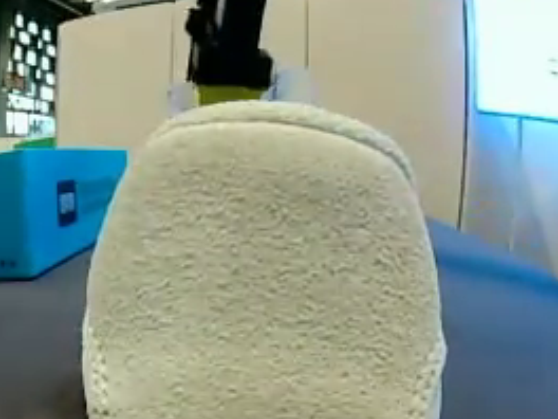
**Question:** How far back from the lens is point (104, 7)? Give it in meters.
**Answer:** 5.900

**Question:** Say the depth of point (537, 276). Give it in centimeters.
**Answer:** 51.8

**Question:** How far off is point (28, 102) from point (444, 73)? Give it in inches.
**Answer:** 225.9

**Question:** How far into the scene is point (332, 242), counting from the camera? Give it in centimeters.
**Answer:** 8.2

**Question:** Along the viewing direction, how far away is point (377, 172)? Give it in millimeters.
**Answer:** 87

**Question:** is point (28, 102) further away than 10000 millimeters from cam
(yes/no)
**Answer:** No

